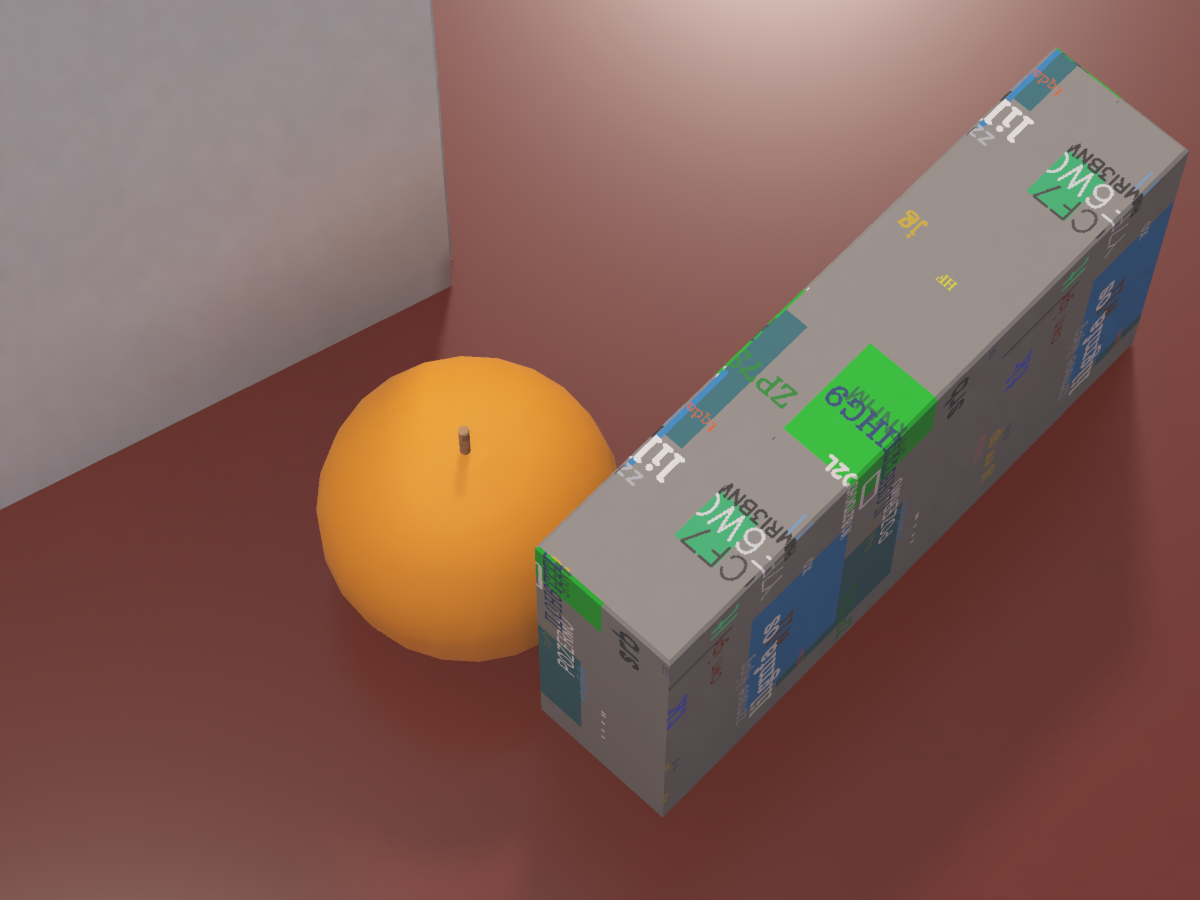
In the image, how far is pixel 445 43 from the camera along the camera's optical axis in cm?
95.3

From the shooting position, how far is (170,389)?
35.13 inches

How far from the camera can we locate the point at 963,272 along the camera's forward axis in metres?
0.815

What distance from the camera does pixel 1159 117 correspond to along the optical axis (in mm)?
944

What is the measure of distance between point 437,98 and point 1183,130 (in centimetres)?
20.5

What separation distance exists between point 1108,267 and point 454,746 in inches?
7.43

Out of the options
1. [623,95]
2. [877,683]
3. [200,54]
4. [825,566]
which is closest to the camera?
[200,54]

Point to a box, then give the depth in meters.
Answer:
[852,431], 0.799 meters

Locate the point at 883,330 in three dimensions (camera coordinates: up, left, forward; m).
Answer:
(0.026, -0.062, 0.809)

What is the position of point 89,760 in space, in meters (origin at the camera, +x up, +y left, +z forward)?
(-0.073, 0.120, 0.872)

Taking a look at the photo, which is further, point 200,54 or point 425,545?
point 425,545

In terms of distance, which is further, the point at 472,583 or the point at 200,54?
the point at 472,583

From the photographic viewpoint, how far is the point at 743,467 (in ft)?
2.611

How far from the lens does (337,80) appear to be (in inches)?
31.90

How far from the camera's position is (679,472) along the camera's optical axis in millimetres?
795

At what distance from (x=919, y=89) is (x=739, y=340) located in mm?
85

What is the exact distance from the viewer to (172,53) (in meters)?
0.766

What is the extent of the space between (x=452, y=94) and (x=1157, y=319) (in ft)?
0.613
